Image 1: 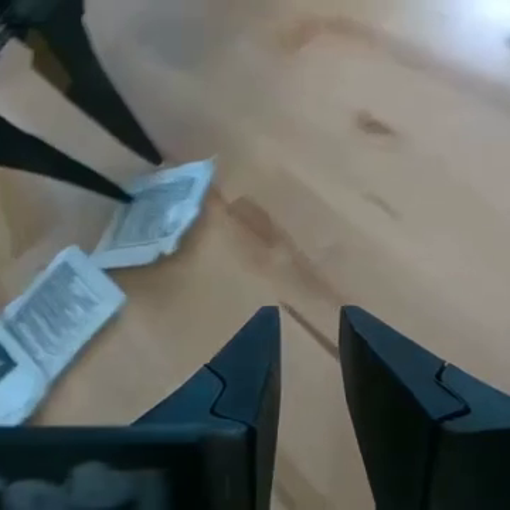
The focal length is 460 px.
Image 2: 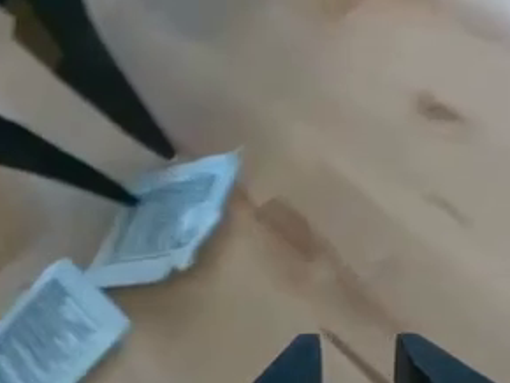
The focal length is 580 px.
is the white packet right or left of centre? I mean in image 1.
Left.
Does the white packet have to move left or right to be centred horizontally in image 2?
Right.
